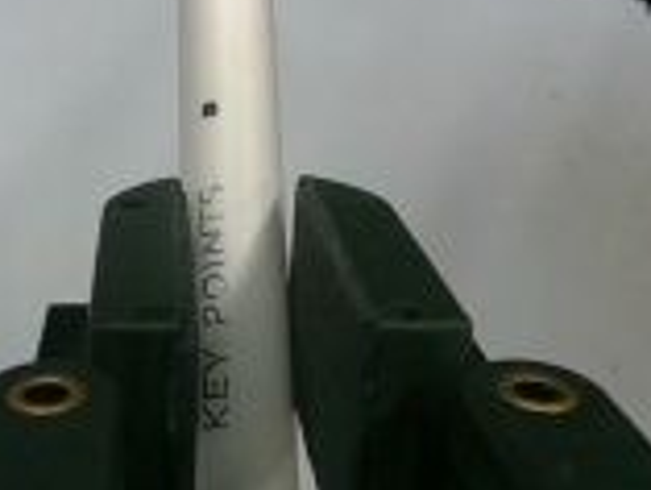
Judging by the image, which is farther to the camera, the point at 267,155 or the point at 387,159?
the point at 387,159

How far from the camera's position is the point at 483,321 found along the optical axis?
235 millimetres

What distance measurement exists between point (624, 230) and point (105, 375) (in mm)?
216

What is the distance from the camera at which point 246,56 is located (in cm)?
10.3

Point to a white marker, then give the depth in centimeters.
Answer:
(230, 218), 9.7 centimeters

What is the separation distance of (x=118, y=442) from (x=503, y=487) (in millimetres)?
29

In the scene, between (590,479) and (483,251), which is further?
(483,251)

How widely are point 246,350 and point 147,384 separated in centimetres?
2.1

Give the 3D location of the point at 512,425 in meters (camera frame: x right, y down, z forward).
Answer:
(0.015, 0.015, 0.075)

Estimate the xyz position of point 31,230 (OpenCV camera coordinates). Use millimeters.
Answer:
(-73, -4, 216)

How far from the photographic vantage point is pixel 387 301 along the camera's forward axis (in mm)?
84

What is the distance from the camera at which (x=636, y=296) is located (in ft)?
0.830

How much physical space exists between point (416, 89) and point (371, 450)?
207 millimetres

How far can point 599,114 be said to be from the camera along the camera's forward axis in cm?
29.1

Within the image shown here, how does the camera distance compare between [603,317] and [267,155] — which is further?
[603,317]

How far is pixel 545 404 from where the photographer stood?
7.9 centimetres

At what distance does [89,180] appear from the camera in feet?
0.754

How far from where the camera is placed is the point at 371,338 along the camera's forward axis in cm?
8.1
